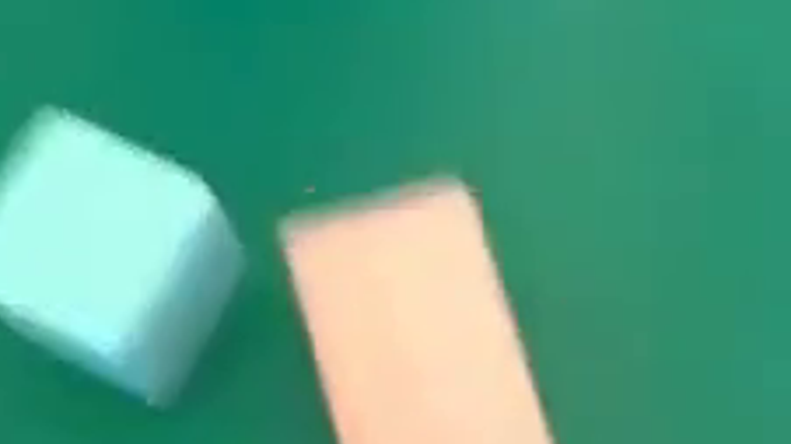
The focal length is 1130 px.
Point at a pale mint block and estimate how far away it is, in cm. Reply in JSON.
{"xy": [99, 249], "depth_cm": 17.2}
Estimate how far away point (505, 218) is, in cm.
20.8
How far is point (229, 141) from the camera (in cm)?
20.9
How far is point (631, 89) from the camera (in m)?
0.22
